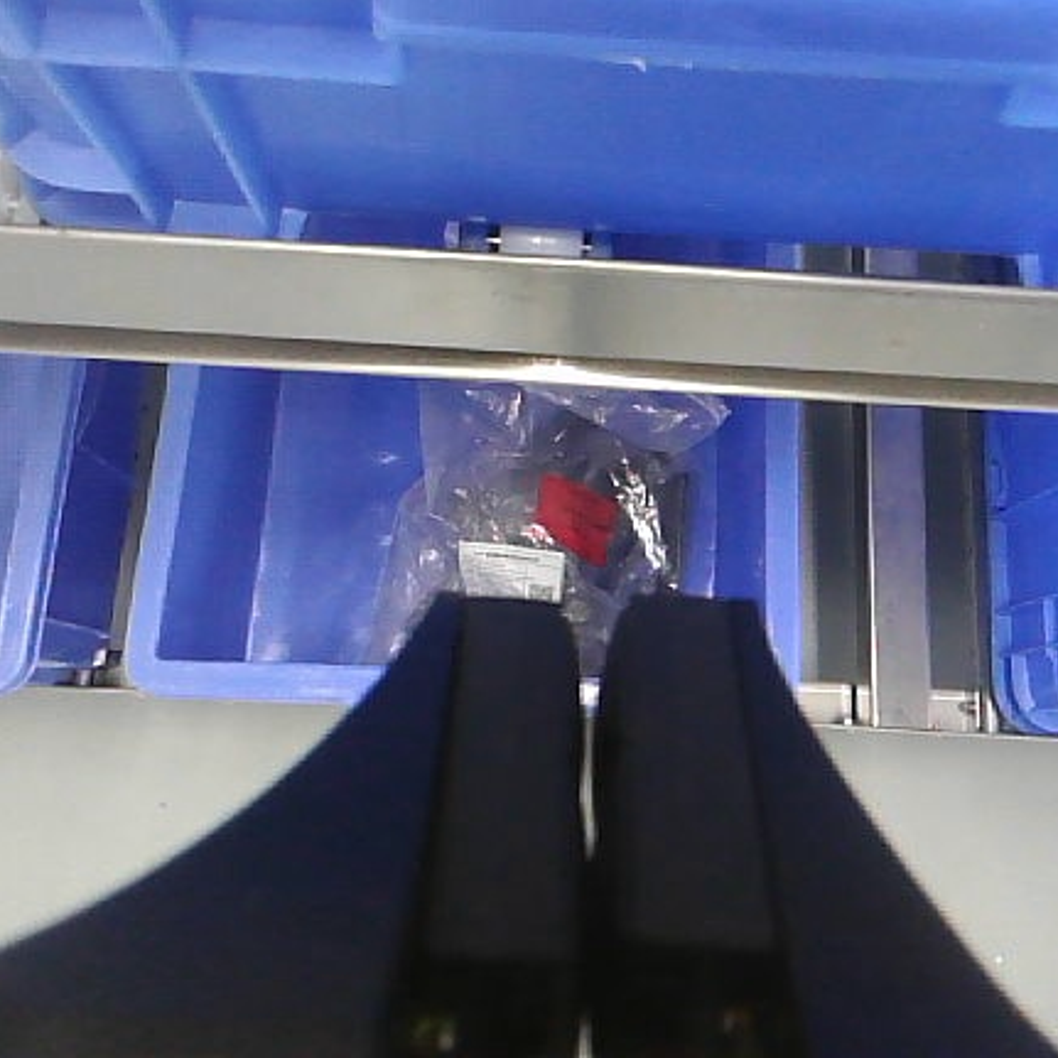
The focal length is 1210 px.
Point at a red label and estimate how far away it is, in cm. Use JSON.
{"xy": [578, 516], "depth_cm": 78.1}
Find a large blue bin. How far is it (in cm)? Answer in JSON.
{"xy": [283, 467], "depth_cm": 84.5}
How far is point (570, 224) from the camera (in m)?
0.308
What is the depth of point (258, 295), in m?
0.321
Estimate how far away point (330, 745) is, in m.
0.089
